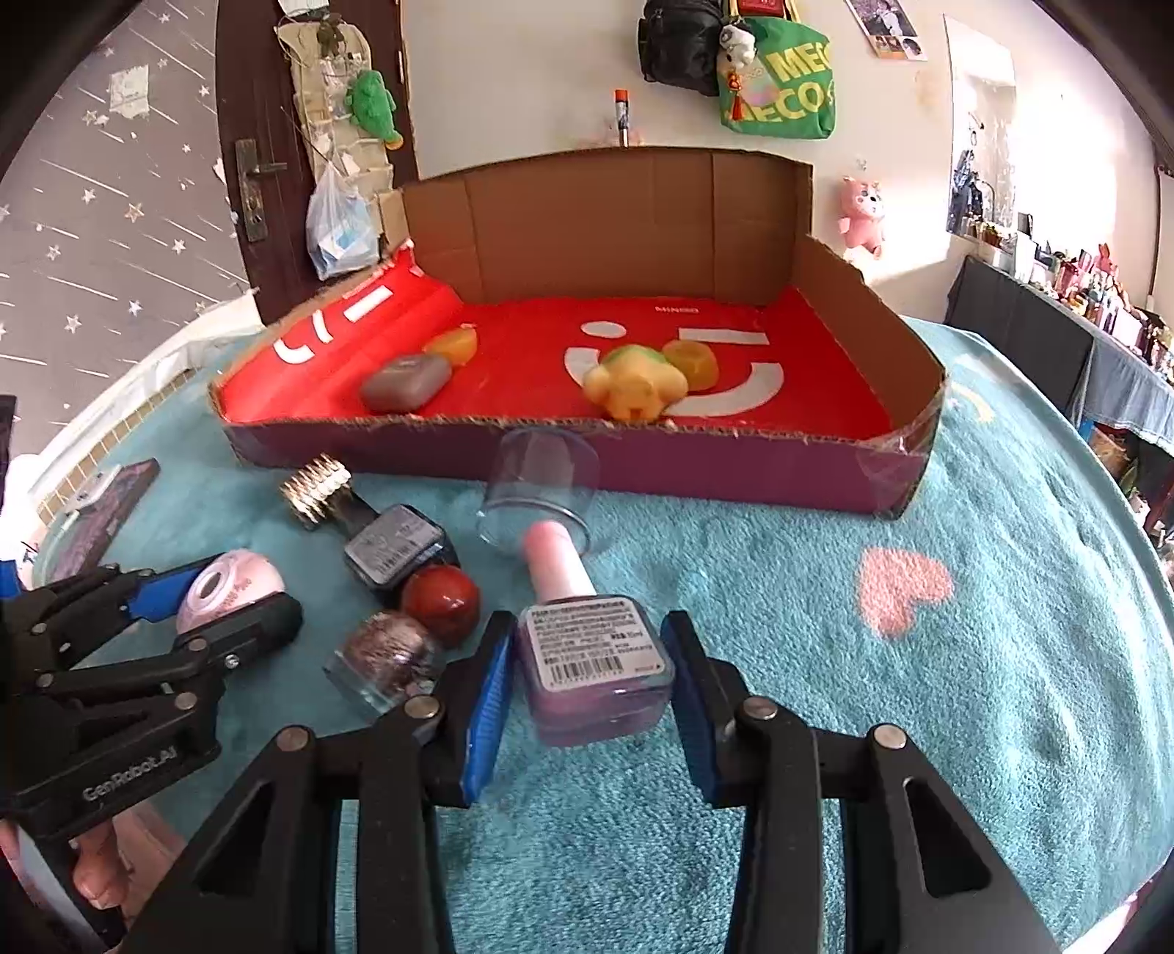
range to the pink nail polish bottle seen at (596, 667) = 97 millimeters
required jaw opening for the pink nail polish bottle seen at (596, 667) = 32 millimeters
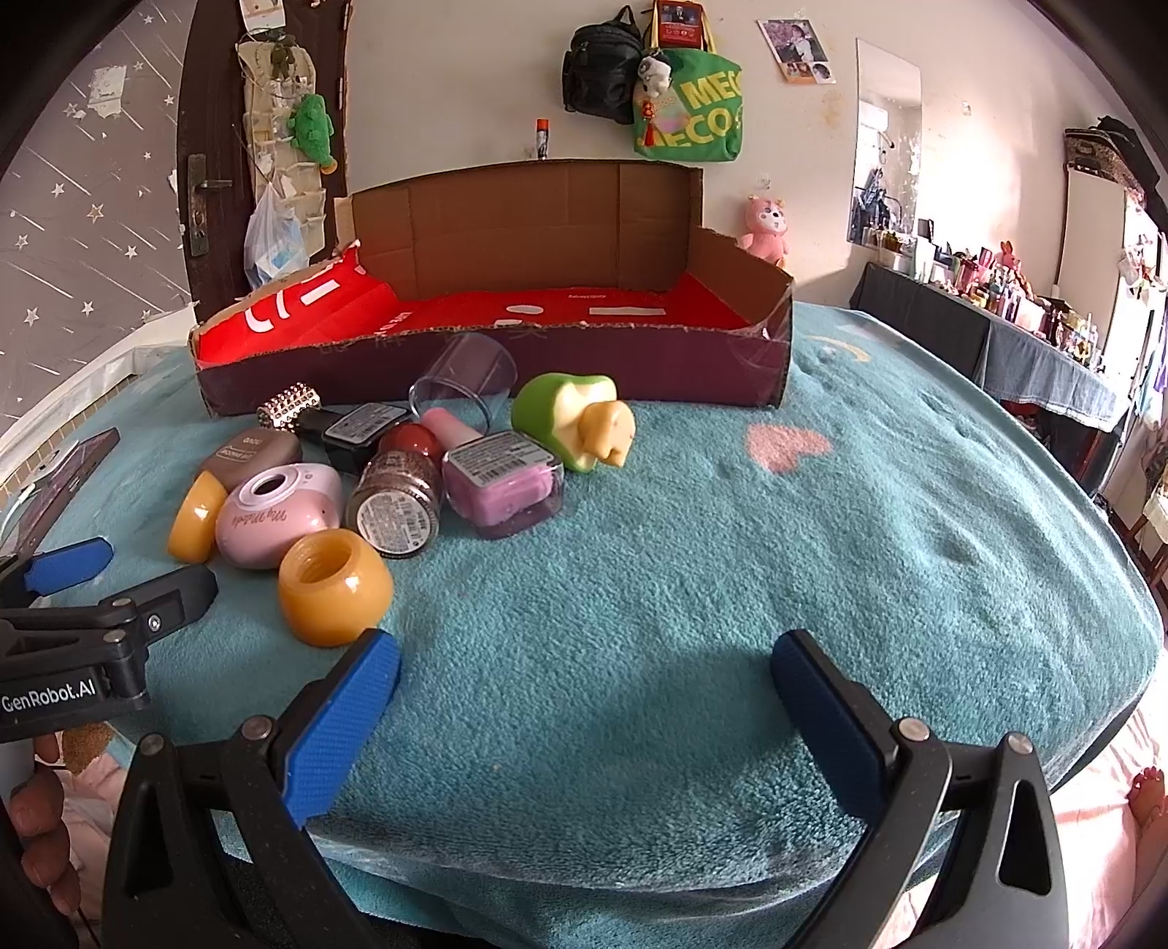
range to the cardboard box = 377 millimeters
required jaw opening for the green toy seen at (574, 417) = 47 millimeters
